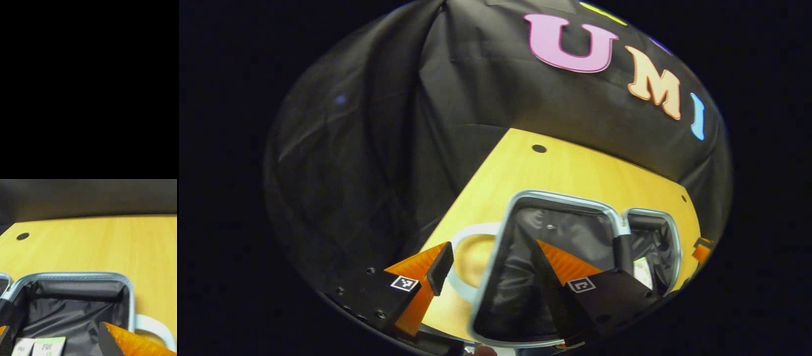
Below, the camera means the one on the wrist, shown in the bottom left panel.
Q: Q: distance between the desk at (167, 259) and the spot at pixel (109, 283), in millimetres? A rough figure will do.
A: Between the desk at (167, 259) and the spot at pixel (109, 283), the distance is 205 millimeters.
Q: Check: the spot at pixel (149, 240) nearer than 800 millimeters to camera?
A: Yes
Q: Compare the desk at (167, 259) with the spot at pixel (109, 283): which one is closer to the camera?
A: Measured from the camera, the closer of the desk at (167, 259) and the spot at pixel (109, 283) is the spot at pixel (109, 283).
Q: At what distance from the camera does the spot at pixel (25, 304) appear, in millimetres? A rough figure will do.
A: From the lens, the spot at pixel (25, 304) is about 359 millimeters away.
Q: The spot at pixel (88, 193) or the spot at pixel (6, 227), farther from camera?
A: When the spot at pixel (88, 193) and the spot at pixel (6, 227) are compared by camera distance, the farther is the spot at pixel (6, 227).
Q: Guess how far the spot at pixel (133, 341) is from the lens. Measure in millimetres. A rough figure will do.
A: Relative to the camera, the spot at pixel (133, 341) sits at a depth of 120 millimeters.
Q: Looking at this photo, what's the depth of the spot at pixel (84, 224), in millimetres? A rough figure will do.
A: The spot at pixel (84, 224) has a depth from the camera of 623 millimeters.
